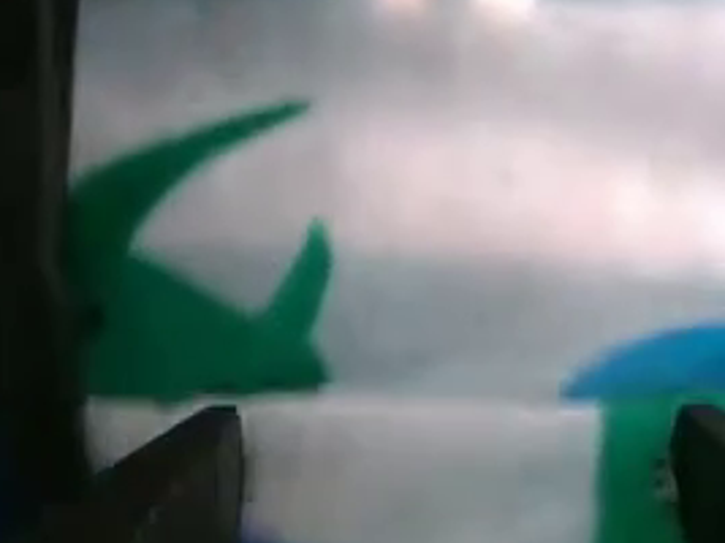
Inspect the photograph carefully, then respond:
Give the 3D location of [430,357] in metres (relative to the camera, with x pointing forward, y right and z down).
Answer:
(0.133, 0.010, 0.013)

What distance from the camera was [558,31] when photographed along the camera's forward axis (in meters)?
0.14

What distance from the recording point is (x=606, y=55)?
5.62 inches

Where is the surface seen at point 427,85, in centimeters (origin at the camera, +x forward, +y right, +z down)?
(14.3, 1.1, -3.0)

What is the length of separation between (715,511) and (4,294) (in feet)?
0.29

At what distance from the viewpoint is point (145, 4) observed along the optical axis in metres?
0.14

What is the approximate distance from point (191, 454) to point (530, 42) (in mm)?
91

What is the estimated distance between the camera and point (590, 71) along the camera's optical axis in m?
0.14

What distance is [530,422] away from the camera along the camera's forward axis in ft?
0.42

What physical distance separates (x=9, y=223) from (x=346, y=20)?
64 millimetres

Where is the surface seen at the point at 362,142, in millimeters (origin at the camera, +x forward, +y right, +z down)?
(141, 0, -20)

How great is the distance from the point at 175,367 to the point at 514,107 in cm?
6.7

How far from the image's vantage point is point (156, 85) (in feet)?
0.47

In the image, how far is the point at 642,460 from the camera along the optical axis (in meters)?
0.13

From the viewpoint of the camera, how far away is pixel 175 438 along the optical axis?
0.295ft

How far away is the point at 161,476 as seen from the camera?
81 millimetres
